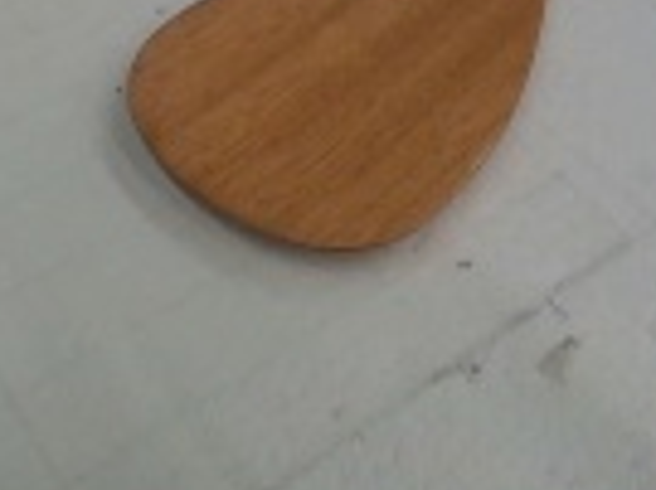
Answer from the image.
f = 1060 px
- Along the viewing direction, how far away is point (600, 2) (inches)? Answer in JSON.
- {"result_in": 10.3}
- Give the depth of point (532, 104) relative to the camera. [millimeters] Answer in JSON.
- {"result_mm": 239}
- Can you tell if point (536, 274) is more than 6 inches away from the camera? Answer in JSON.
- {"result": true}
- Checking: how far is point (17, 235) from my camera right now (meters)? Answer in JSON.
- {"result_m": 0.206}
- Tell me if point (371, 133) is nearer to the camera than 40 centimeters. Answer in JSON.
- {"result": true}
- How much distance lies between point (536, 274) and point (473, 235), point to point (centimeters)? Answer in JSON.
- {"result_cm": 1.4}
